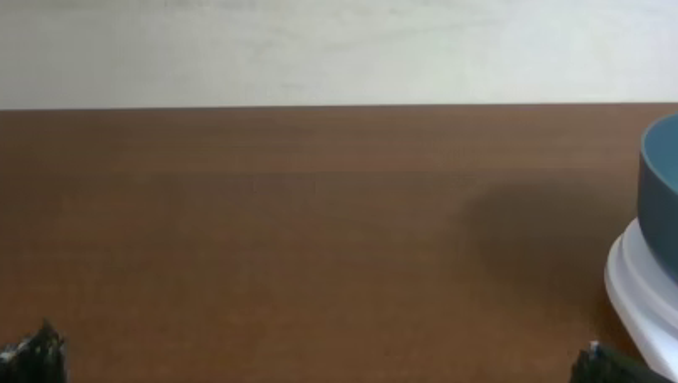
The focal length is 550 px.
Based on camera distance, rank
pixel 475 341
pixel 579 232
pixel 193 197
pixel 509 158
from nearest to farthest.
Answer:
pixel 475 341, pixel 579 232, pixel 193 197, pixel 509 158

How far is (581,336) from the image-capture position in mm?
324

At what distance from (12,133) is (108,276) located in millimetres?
299

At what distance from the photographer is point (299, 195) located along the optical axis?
45.8cm

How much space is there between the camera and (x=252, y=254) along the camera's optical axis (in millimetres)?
394

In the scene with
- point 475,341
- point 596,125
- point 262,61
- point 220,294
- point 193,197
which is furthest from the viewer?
point 262,61

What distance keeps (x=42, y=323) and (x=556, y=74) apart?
551 millimetres

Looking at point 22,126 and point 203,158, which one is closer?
point 203,158

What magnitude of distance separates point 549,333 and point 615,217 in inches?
5.78

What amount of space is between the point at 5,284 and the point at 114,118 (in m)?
0.275

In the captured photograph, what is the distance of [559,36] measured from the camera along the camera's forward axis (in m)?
0.588

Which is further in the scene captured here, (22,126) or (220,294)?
(22,126)

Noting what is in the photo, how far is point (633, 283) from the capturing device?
325 mm

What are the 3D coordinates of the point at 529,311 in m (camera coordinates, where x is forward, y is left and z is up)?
(0.342, -0.118, -0.074)

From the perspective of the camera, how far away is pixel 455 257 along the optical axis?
38.6cm

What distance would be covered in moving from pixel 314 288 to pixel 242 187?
0.145m

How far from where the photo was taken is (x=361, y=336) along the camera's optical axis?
0.327 meters

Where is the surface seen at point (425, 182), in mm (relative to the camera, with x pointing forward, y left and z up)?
(473, -74, 8)

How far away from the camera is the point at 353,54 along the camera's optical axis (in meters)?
0.604

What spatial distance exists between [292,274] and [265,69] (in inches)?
12.31

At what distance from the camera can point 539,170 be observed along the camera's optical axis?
486mm

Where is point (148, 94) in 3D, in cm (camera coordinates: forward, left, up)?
(63.2, 22.4, 11.4)

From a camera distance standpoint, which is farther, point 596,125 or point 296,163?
point 596,125
